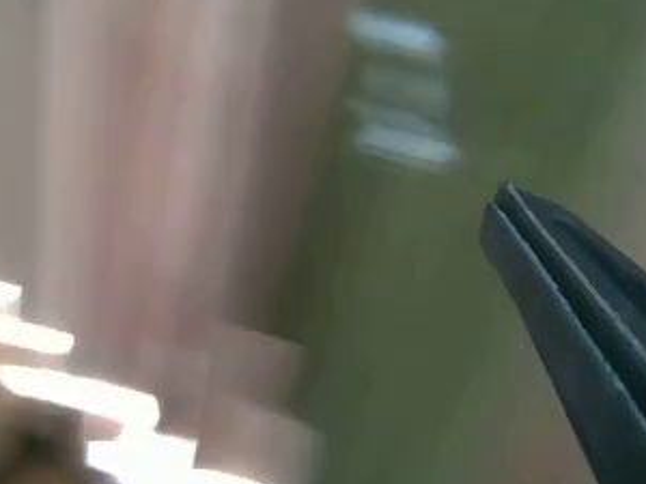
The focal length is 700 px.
(1) Looking from the camera, how much further away is point (44, 437) than point (186, 50), in centimeters? Just the number.
Solution: 26.0
(2) What's the depth of point (285, 100) in this frame, in centimeters? Just the number.
Solution: 69.5
(3) Depth of point (117, 179) from the viewer, in centimeters? Just the number.
Solution: 80.7
(4) Under 140 centimetres from the camera, point (138, 112)? Return a boolean.
Solution: True
(5) Depth reading at point (138, 205), in centimeters? Just the number.
Solution: 82.6
